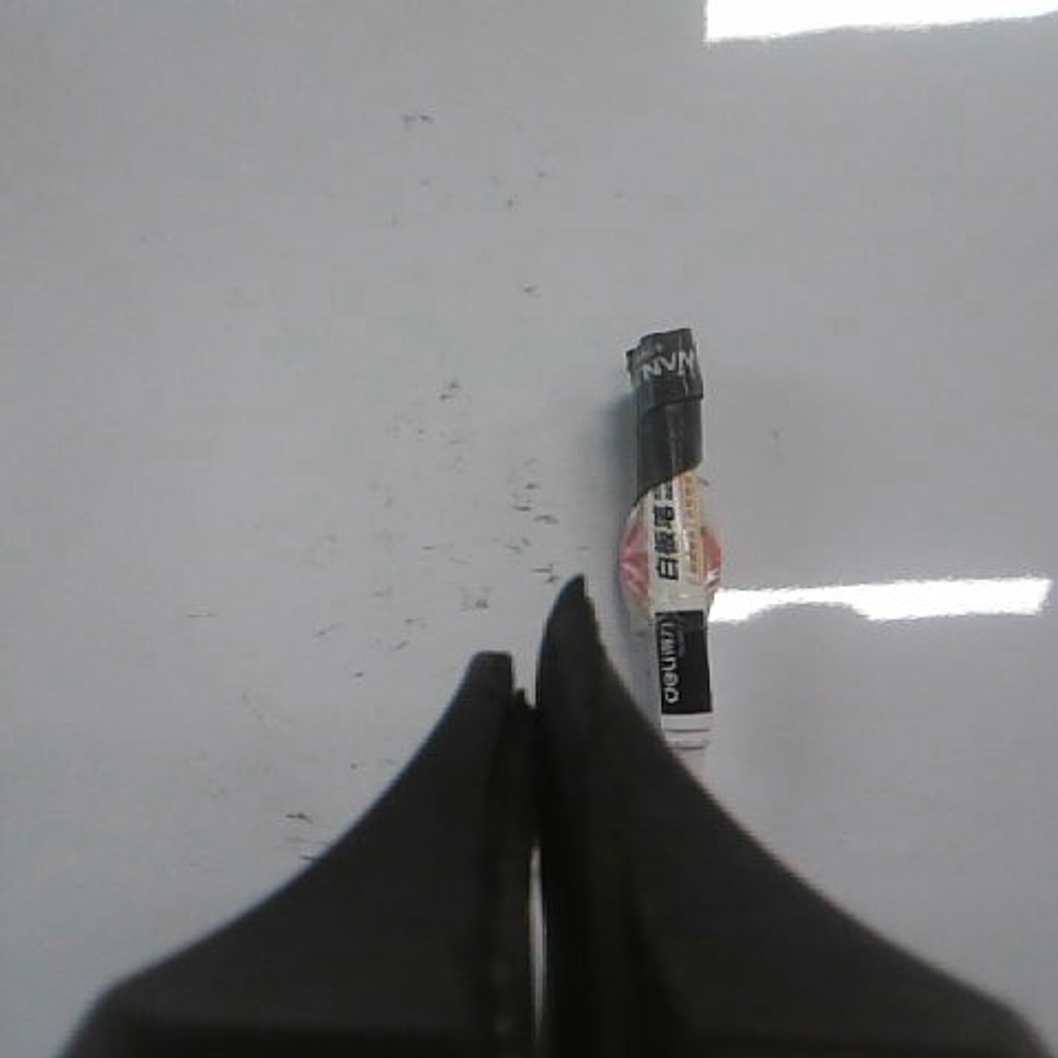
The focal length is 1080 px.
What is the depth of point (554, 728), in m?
0.111
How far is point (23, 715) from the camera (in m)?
0.328
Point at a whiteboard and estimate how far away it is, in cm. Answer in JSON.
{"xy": [170, 333], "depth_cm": 34.5}
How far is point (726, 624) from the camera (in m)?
0.323
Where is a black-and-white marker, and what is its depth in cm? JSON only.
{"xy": [675, 554], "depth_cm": 30.1}
